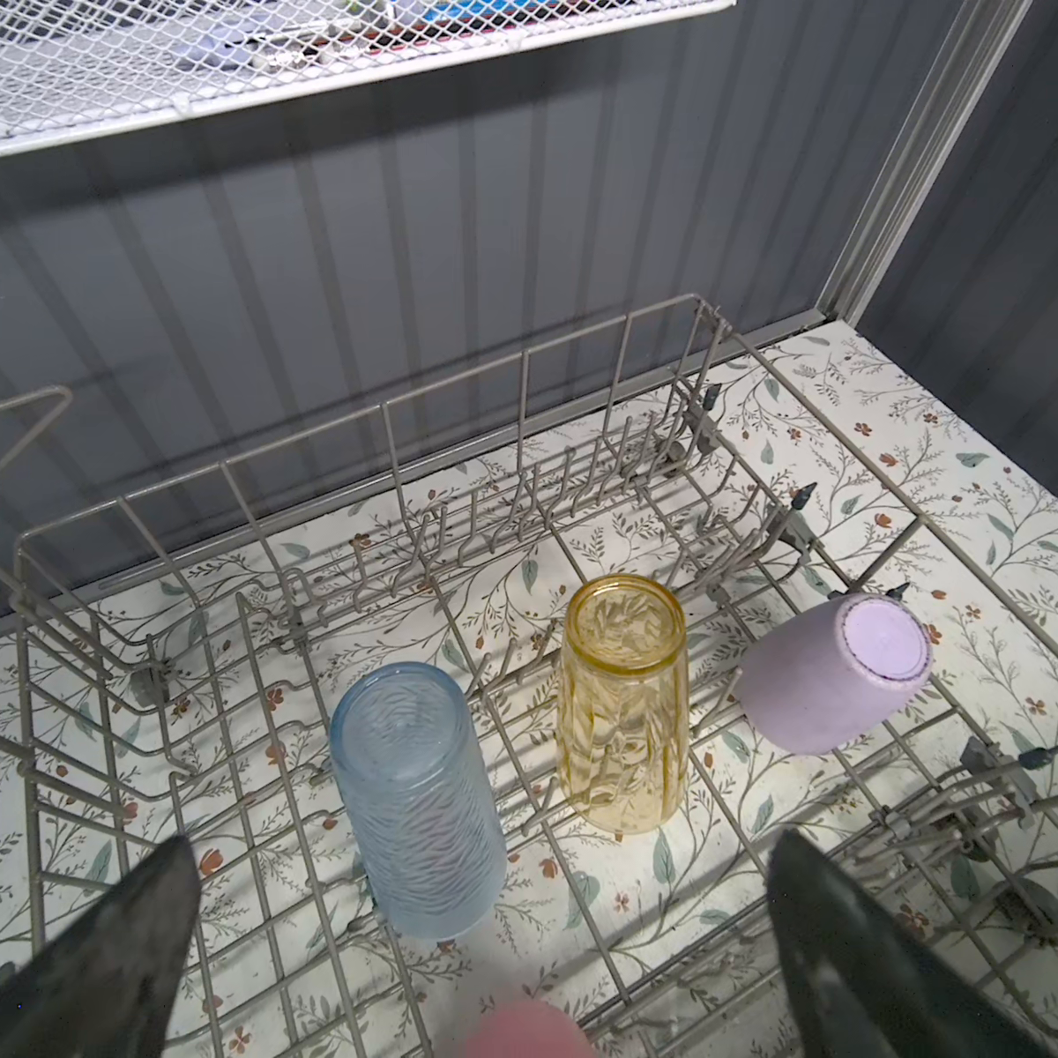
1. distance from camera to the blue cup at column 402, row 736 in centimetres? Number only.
26.9
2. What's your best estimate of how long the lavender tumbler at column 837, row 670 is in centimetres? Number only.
11.5
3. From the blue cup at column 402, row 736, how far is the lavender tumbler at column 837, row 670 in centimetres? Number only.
23.7
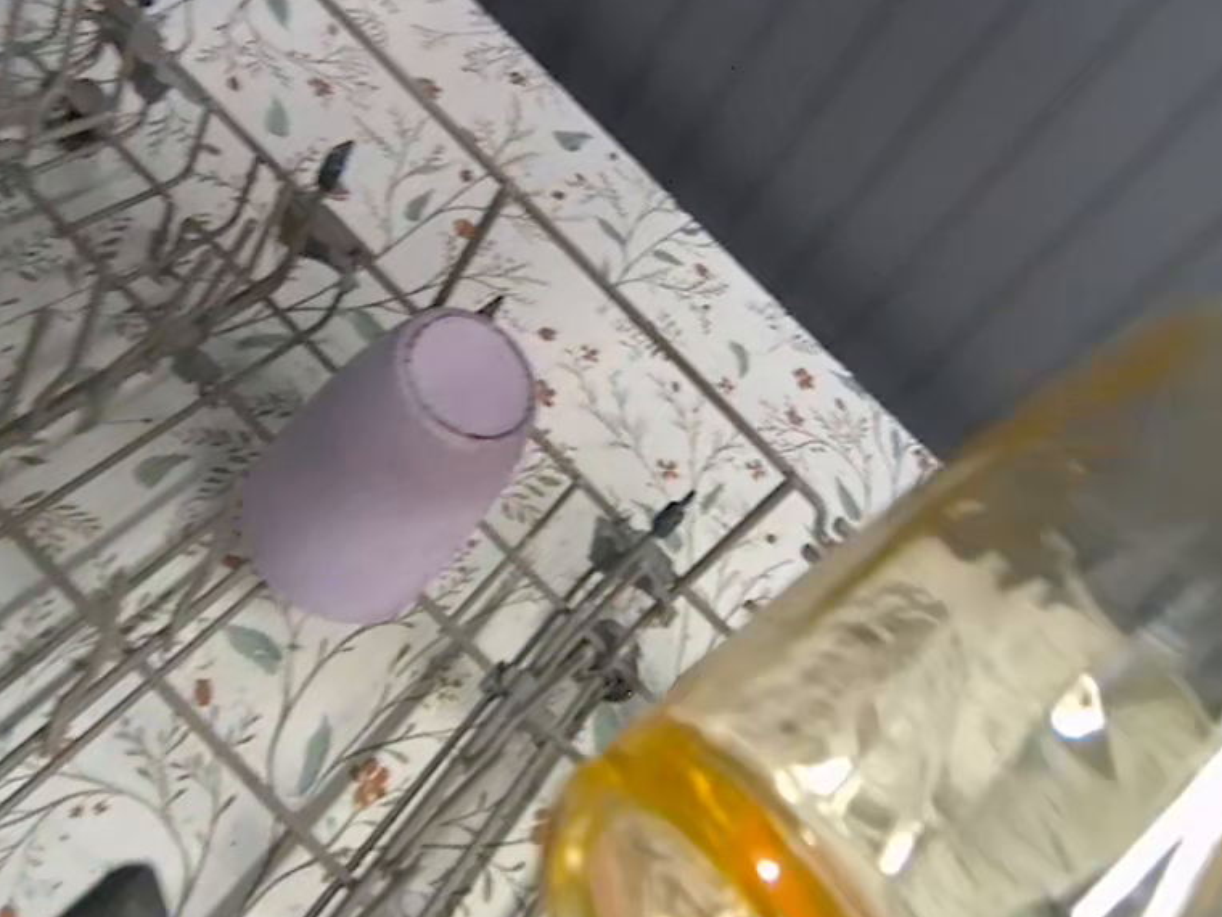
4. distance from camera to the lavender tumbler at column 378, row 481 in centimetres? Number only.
34.7
